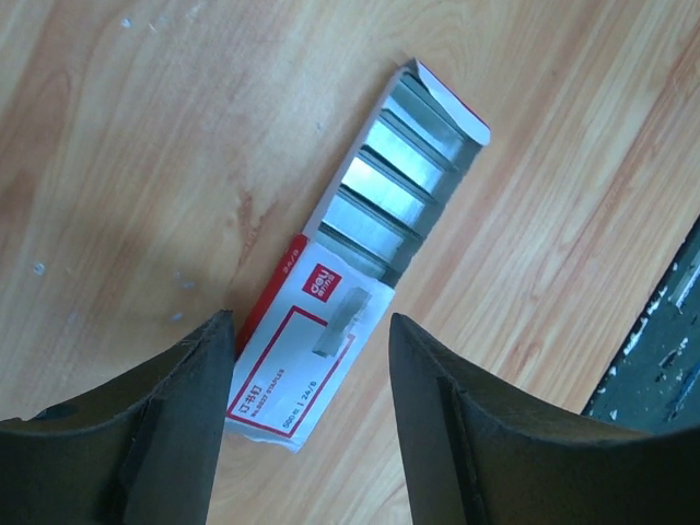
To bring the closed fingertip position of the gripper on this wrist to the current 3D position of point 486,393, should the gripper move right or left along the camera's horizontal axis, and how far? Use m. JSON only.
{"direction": "right", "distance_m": 0.037}

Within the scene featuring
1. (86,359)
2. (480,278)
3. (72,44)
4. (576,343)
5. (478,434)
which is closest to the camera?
(478,434)

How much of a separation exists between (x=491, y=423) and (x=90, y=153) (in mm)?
116

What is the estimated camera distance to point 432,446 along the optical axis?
96 millimetres

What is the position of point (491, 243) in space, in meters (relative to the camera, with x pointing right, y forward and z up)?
(0.056, 0.192, 0.008)

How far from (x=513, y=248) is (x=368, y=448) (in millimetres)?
101

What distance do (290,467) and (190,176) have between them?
11.5 centimetres

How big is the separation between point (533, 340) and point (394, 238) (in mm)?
96

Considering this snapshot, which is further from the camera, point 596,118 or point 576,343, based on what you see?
point 576,343

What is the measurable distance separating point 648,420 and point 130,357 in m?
0.28

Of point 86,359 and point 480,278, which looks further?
point 480,278

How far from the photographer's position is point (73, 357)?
13.3 cm

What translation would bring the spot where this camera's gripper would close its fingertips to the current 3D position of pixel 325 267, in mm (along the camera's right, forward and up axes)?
(5, 2, 17)

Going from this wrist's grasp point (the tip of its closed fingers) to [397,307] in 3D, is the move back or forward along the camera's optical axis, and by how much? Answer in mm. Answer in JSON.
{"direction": "forward", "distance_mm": 31}

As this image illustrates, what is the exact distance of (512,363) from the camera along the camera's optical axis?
0.712 ft

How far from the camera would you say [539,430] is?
0.07m

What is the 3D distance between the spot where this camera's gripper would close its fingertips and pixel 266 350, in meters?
0.02

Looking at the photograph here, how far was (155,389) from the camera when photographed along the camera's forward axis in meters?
0.08

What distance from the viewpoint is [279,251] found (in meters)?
0.15

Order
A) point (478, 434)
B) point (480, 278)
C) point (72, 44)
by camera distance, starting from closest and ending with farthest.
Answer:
point (478, 434), point (72, 44), point (480, 278)

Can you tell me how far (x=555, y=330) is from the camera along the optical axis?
0.22 m

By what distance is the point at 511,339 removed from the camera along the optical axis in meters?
0.21

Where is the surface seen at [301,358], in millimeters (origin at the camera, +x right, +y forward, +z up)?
(-16, 156, -32)

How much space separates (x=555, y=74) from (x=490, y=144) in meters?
0.04

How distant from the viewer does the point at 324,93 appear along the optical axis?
145mm

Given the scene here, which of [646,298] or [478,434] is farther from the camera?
[646,298]

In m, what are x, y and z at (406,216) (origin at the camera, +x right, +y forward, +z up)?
(0.019, 0.165, 0.016)
